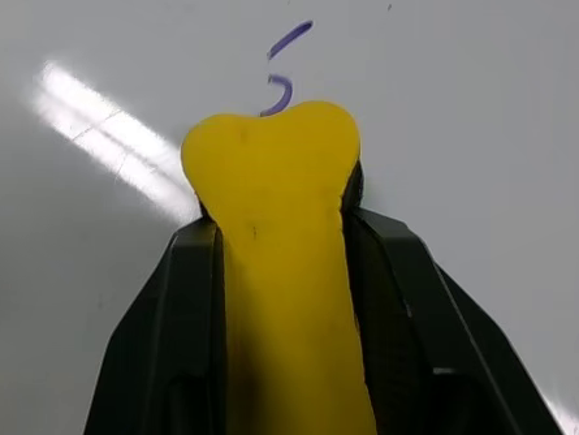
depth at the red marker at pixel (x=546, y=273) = Not in the image.
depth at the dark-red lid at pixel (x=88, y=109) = Not visible.
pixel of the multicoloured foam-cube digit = Multicoloured foam-cube digit not found.
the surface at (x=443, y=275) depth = 0.080 m.
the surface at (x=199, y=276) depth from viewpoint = 0.075 m.
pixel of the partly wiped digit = (x=288, y=87)
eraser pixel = (x=282, y=250)
